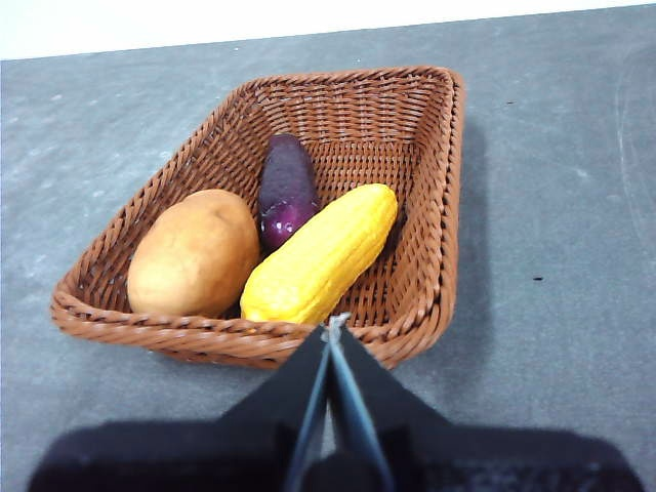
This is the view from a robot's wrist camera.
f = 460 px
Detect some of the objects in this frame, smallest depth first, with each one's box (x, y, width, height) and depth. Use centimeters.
yellow corn cob: [241, 183, 157, 141]; 22.6 cm
purple eggplant: [258, 133, 61, 118]; 28.3 cm
brown wicker basket: [51, 66, 413, 302]; 39.5 cm

